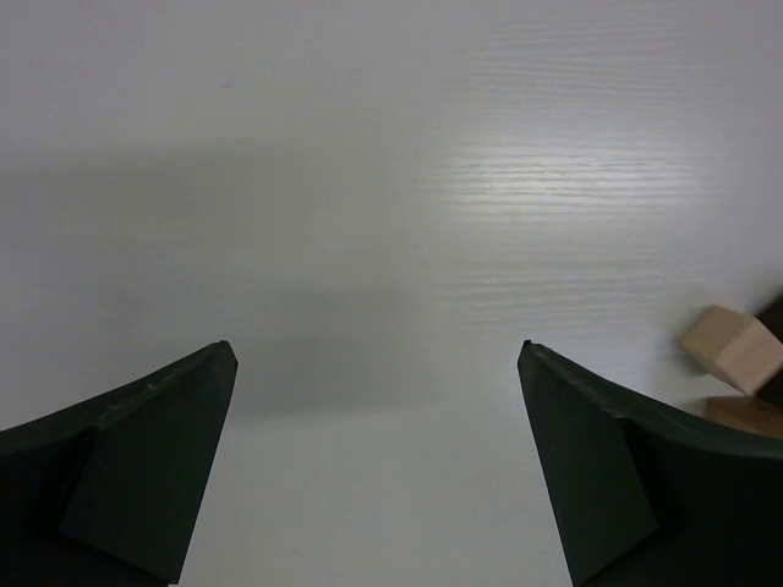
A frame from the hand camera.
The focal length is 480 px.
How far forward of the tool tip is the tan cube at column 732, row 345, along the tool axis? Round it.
5 cm
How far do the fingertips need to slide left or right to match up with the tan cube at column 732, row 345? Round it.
right: 17 cm
